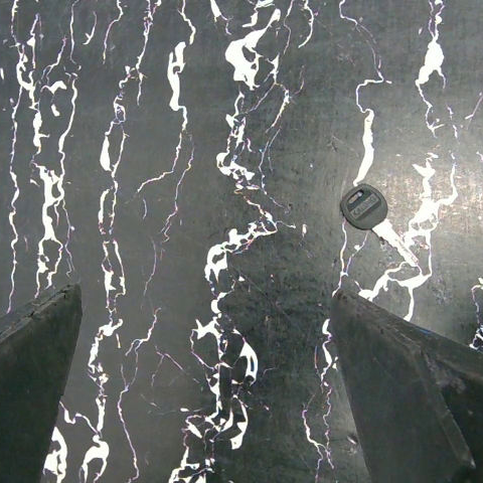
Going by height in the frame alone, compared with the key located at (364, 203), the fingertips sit lower.
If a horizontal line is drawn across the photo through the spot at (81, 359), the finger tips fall above it.
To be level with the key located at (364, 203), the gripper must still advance 12.3 cm.
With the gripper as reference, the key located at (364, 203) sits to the right.
